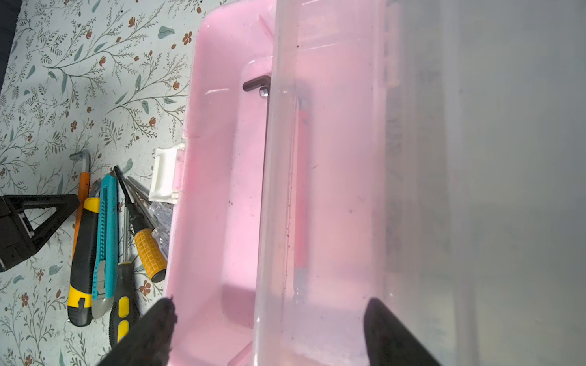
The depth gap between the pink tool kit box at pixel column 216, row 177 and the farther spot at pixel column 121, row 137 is ninety-six millimetres.
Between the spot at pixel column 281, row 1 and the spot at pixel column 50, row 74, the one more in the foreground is the spot at pixel column 281, row 1.
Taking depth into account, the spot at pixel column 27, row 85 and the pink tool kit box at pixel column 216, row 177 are five hundred ten millimetres apart.
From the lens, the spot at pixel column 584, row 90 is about one hundred eighty-five millimetres away.
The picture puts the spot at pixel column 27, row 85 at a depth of four hundred fifty millimetres.
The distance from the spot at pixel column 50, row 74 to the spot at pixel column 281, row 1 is five hundred nine millimetres.
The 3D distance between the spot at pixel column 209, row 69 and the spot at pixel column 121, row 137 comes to one hundred ninety-seven millimetres.
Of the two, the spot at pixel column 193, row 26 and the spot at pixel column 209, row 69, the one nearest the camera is the spot at pixel column 209, row 69.
